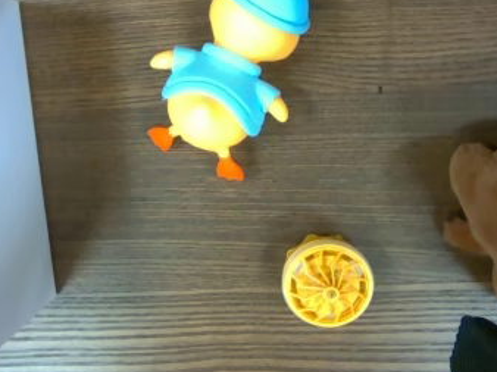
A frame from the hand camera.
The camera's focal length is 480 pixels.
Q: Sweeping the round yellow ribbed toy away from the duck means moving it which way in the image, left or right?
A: right
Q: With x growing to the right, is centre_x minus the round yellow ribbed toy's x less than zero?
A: yes
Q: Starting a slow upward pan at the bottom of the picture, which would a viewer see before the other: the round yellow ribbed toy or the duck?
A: the round yellow ribbed toy
